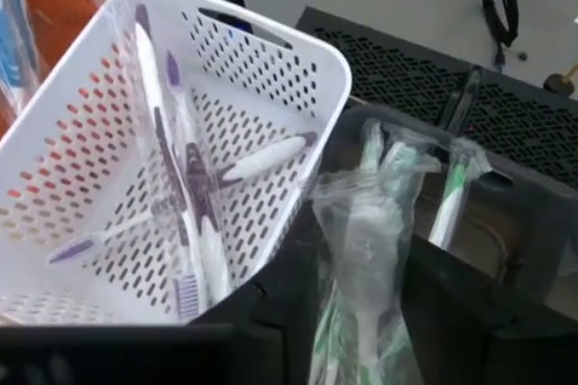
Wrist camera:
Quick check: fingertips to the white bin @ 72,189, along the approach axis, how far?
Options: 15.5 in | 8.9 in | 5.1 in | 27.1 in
5.1 in
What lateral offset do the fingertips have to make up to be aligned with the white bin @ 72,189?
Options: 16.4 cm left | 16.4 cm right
16.4 cm left
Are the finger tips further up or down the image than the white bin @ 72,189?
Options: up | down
down
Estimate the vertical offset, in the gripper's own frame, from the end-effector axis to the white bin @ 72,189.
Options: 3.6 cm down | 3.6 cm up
3.6 cm down
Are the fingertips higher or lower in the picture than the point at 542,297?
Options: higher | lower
higher
